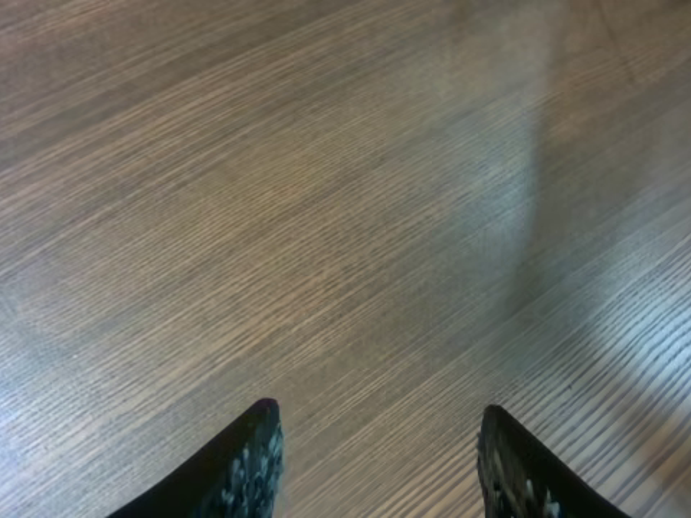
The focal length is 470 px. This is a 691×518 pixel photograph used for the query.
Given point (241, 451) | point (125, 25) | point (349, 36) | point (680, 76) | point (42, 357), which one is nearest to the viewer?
point (241, 451)

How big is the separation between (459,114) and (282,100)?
0.120 meters

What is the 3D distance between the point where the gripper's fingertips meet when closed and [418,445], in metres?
0.220

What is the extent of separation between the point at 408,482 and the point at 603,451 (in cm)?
15.0

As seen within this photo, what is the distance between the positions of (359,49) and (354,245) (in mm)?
130

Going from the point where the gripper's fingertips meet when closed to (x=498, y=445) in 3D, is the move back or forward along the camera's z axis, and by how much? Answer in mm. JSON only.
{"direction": "back", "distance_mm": 17}

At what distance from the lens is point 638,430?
1.074ft

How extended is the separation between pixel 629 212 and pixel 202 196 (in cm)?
30.7

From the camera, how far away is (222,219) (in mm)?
282

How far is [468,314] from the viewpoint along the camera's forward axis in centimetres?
30.8

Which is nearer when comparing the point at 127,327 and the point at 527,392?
the point at 127,327

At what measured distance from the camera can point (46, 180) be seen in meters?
0.266

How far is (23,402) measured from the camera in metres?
0.256

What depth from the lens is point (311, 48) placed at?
301 millimetres

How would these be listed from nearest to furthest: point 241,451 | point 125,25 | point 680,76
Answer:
point 241,451 < point 125,25 < point 680,76

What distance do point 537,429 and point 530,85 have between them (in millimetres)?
247

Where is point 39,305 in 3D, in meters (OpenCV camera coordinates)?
(-0.161, 0.025, 0.261)

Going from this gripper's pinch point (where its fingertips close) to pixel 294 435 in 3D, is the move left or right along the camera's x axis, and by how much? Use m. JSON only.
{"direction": "left", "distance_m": 0.037}

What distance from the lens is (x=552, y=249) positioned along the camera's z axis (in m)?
0.324

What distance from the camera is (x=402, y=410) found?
0.294 m

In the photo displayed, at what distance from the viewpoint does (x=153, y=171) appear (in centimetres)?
27.7

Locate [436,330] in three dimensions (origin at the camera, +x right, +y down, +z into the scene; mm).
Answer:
(60, 47, 302)

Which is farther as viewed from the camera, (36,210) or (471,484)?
(471,484)

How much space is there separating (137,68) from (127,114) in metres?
0.028

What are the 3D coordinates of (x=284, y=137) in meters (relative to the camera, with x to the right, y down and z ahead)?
(-0.037, -0.075, 0.293)

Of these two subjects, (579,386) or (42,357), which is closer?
(42,357)

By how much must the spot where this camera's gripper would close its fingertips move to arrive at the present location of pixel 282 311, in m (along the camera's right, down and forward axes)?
(-0.045, -0.002, 0.190)
